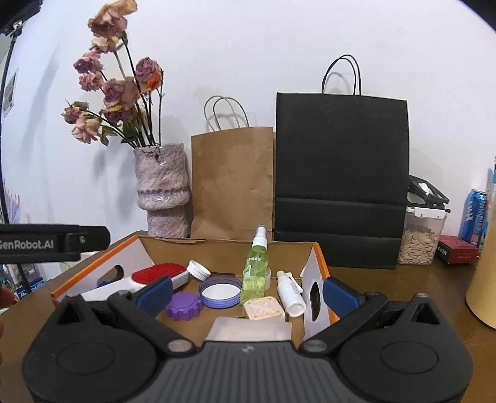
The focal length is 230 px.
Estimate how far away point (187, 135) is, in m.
0.553
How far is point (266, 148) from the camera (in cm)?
45.5
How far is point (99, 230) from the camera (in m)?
0.146
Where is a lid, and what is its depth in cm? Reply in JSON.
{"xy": [185, 307], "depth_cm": 29.1}
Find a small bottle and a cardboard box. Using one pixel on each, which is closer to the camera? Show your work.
Small bottle: pixel (255, 267), depth: about 32.0 cm
Cardboard box: pixel (136, 254), depth: about 38.8 cm
Comparison: 32.0 < 38.8
Answer: small bottle
